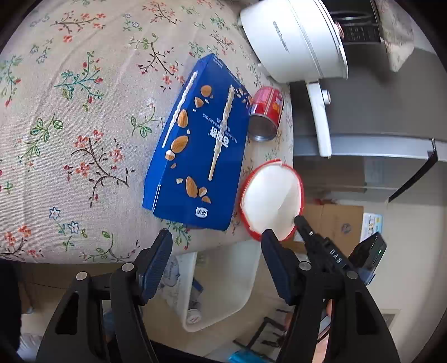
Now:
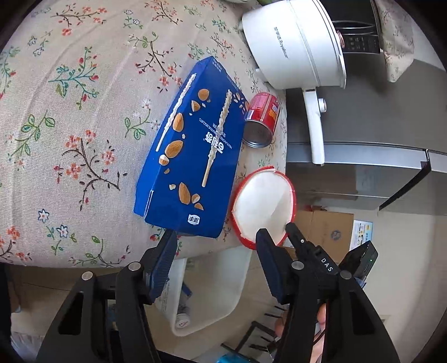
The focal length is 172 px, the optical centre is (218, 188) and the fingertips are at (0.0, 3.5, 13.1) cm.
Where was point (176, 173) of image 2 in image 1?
[183, 168]
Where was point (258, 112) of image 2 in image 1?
[262, 106]
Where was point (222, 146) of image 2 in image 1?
[227, 140]
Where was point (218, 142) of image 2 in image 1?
[222, 136]
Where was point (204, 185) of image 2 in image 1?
[211, 178]
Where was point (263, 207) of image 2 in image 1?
[270, 200]
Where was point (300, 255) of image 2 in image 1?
[309, 247]
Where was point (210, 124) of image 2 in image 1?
[214, 119]
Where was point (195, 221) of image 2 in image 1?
[203, 213]
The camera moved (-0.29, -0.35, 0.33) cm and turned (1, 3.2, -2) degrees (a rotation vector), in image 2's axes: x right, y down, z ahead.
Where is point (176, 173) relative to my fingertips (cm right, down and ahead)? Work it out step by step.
In image 1: (183, 168)
Lens distortion: small
Corrected for the turn = (183, 168) rotated by (-1, -3.2, 2) degrees = (174, 169)
Shift in y = 169 − 173 = -4 px, too small to triangulate
Depth by eye ≈ 12.7 cm
Right of the camera = (x − centre x) × depth ÷ focal length = (176 − 218) × 12.7 ÷ 172 = -3.1 cm
Down from the camera = (y − centre y) × depth ÷ focal length = (173 − 188) × 12.7 ÷ 172 = -1.1 cm
From the fingertips = (right, down, depth) − fingertips = (-3.1, -1.1, 12.7) − (0.0, 3.5, 13.1) = (-3.1, -4.6, -0.4) cm
Between the fingers? no
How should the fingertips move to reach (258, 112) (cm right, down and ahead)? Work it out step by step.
In image 1: (262, 106)
Lens distortion: too large to triangulate
Depth by eye ≈ 21.0 cm
Right of the camera ≈ 5.4 cm
Down from the camera ≈ -10.2 cm
From the fingertips = (right, down, depth) − fingertips = (5.4, -10.2, 21.0) − (0.0, 3.5, 13.1) = (5.4, -13.7, 7.9) cm
Between the fingers? no
